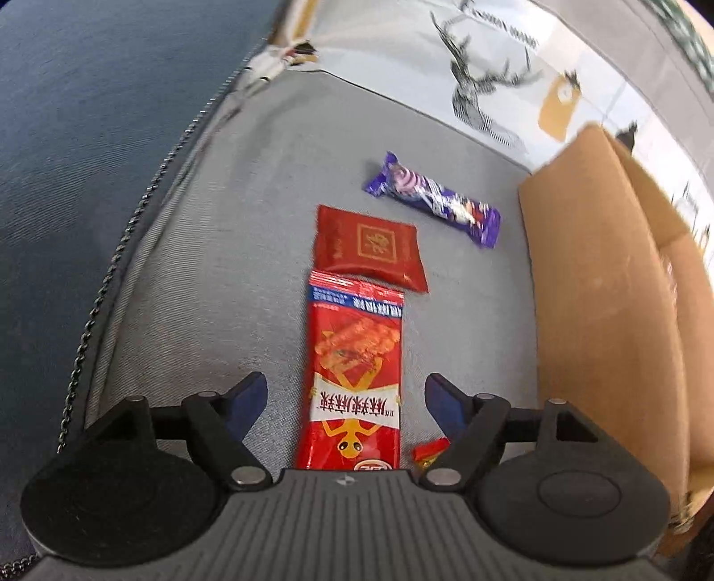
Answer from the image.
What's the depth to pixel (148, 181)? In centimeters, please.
~15.5 centimeters.

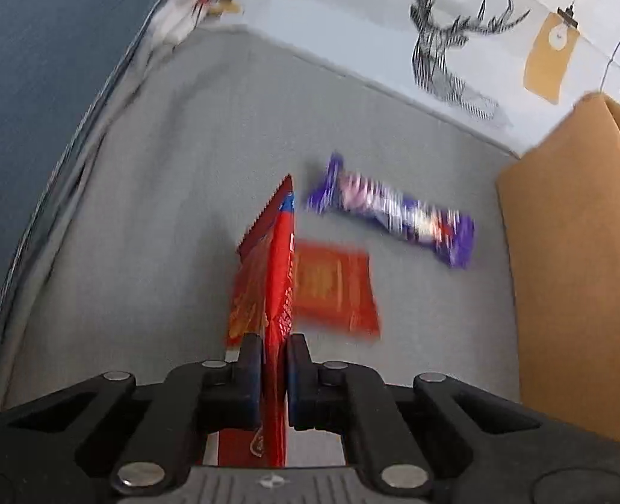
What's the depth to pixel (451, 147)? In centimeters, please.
~37.3 centimeters.

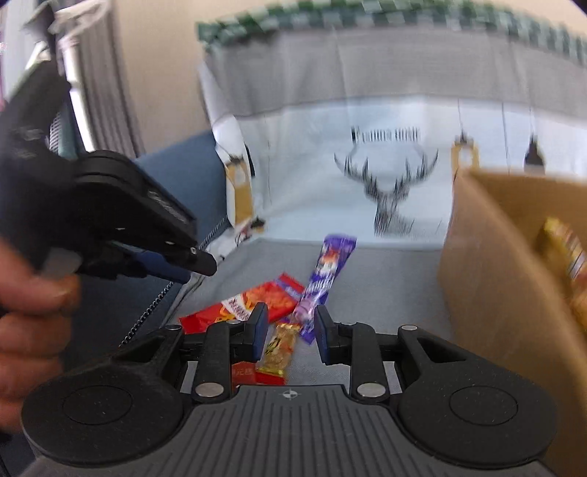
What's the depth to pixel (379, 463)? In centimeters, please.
~3.5 centimeters.

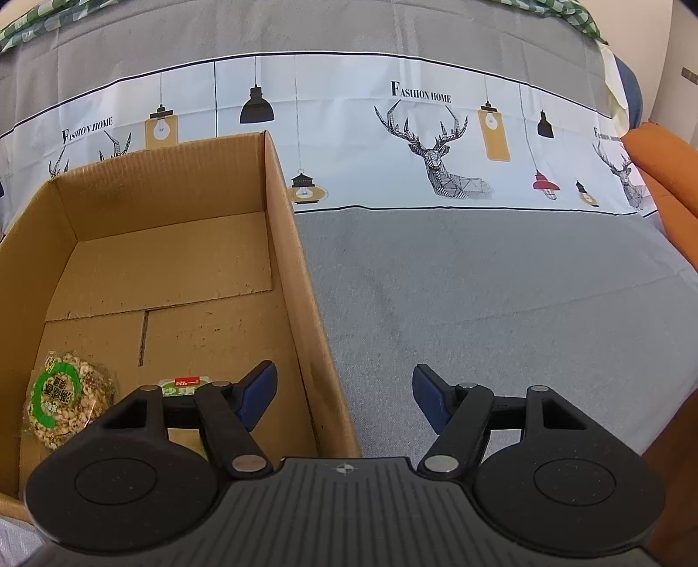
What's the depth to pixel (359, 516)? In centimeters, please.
~4.4 centimeters.

